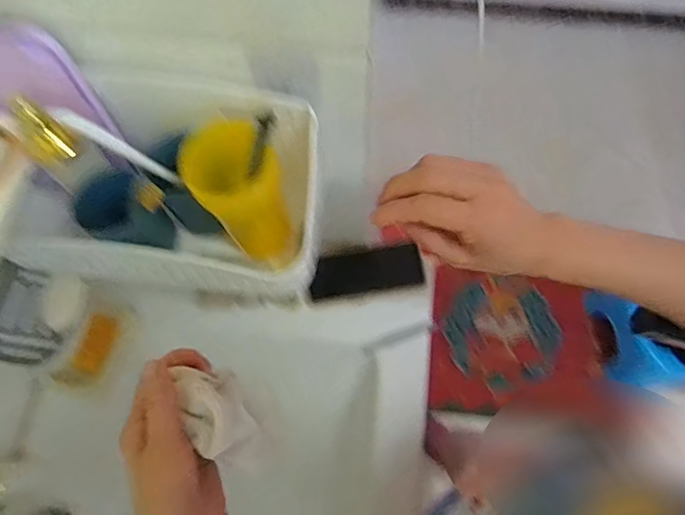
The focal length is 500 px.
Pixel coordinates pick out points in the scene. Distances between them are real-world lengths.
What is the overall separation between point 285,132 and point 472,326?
110.3 centimetres

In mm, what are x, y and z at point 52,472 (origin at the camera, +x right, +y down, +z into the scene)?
(-362, 268, 618)

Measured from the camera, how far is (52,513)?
23.34 inches

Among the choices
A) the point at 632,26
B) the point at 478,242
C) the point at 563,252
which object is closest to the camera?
the point at 478,242

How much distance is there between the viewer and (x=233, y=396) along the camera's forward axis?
0.351 metres

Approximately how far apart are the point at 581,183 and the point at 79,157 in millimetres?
1708

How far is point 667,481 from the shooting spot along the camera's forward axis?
118.1 centimetres

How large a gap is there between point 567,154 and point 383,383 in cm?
139.6

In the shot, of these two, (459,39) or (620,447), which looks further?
(459,39)

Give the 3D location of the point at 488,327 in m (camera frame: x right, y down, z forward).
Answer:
(0.416, 0.201, 1.412)

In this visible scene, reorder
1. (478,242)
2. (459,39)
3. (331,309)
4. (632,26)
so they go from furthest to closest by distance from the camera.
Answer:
1. (459,39)
2. (632,26)
3. (331,309)
4. (478,242)

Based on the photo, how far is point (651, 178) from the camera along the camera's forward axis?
5.304 ft

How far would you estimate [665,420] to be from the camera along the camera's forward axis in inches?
48.19

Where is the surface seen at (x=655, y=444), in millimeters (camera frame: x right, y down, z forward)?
(776, 463, 1226)

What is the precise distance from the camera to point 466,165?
32.9 centimetres

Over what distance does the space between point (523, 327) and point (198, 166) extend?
4.014 ft

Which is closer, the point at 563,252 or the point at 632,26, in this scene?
the point at 563,252

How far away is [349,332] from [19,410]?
424 millimetres

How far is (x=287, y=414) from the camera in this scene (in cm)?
68.0

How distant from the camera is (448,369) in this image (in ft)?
4.493

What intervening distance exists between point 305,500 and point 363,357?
201mm

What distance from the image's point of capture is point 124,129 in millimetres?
469

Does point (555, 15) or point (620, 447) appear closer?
point (620, 447)
